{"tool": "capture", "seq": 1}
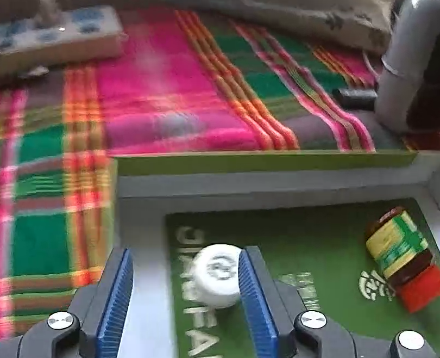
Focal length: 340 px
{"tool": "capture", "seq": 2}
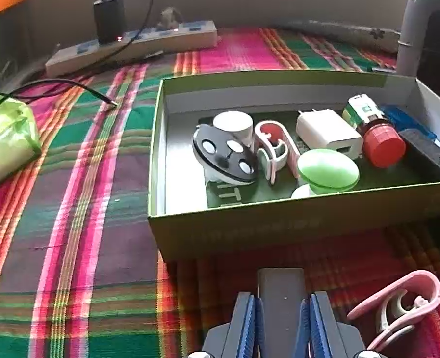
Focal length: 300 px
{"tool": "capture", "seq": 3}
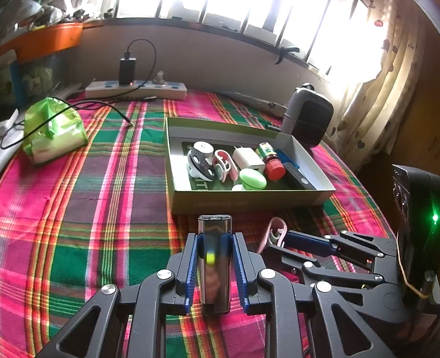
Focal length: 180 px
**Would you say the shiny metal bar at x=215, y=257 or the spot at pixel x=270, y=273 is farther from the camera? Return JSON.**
{"value": "shiny metal bar at x=215, y=257"}

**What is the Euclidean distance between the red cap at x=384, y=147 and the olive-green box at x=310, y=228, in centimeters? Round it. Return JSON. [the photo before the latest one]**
{"value_cm": 9}

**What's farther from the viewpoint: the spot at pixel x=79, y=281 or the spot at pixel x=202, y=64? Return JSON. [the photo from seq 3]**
{"value": "spot at pixel x=202, y=64"}

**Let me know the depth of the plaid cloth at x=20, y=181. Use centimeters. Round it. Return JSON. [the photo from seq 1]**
{"value_cm": 18}

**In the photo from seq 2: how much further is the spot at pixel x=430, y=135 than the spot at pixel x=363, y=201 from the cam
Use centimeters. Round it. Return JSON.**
{"value_cm": 7}

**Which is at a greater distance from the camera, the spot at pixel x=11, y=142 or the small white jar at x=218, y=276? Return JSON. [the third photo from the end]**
{"value": "spot at pixel x=11, y=142"}

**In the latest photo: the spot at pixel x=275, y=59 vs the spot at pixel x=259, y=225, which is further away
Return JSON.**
{"value": "spot at pixel x=275, y=59"}

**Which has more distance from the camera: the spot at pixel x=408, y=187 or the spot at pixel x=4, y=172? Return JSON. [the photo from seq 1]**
{"value": "spot at pixel x=408, y=187"}

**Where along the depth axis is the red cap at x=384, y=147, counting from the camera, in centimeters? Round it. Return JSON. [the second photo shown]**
{"value_cm": 18}

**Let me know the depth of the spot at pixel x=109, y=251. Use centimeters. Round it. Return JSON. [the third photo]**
{"value_cm": 13}

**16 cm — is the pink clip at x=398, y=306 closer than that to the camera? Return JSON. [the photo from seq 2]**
{"value": true}

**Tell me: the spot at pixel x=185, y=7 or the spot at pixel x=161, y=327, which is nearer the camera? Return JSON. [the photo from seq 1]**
{"value": "spot at pixel x=161, y=327"}

